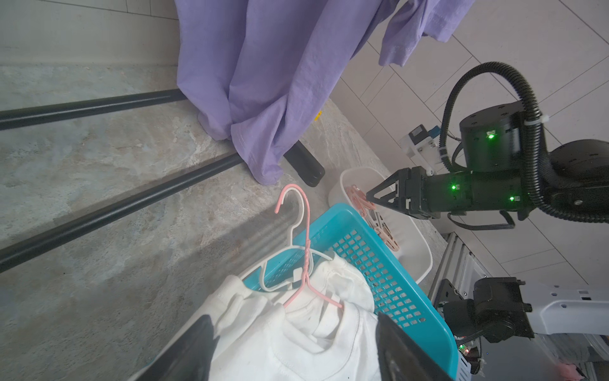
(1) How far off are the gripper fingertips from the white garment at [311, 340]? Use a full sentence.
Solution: Measured from the fingertips, the white garment at [311, 340] is 152 millimetres away.
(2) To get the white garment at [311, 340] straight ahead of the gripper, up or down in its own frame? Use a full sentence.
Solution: In the gripper's own frame, the vertical direction toward the white garment at [311, 340] is down.
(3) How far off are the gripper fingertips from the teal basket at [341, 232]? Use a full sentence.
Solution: Measured from the fingertips, the teal basket at [341, 232] is 271 millimetres away.
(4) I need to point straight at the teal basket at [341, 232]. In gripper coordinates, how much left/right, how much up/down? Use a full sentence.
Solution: Aligning the claw with the teal basket at [341, 232] in the end effector's frame takes 76 millimetres to the right and 118 millimetres down.
